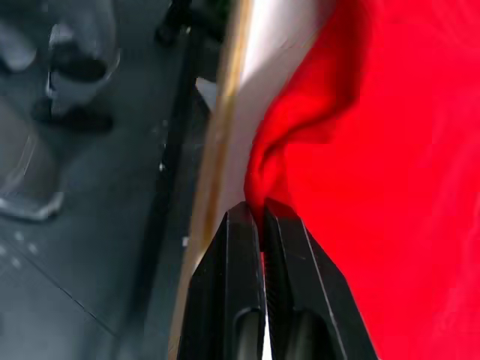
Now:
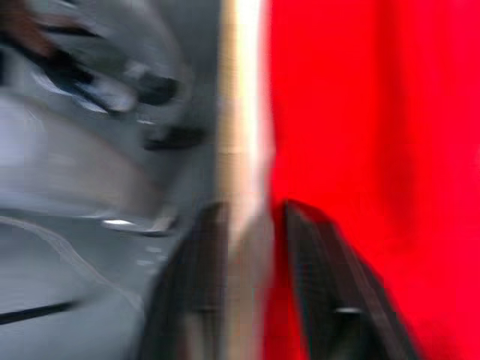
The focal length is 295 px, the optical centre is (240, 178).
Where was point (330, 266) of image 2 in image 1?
on the gripper
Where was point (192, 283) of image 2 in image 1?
on the gripper
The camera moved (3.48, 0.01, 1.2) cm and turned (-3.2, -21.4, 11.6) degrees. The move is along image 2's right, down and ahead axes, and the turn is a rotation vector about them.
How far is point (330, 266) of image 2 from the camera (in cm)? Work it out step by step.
Same point in image 1: it moves with the camera, so can't triangulate
Depth by eye: about 6.7 cm
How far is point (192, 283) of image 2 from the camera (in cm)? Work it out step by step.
Same point in image 1: it moves with the camera, so can't triangulate
Depth by eye: about 6.5 cm
